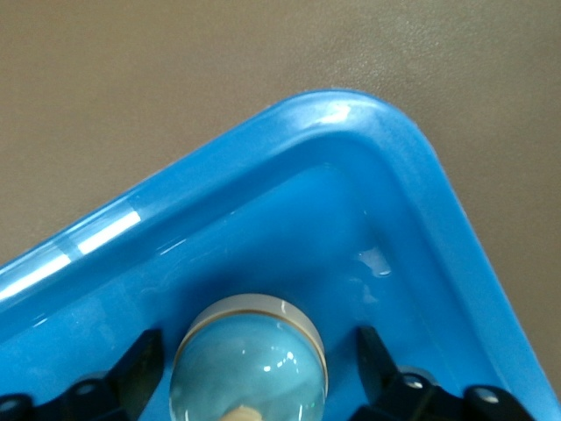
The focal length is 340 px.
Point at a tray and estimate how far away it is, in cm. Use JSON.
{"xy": [368, 150], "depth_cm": 11.2}
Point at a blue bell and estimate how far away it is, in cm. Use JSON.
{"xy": [250, 374], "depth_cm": 11.3}
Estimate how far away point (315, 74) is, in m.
0.134
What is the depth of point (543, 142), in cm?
13.6
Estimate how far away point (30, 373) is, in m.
0.150
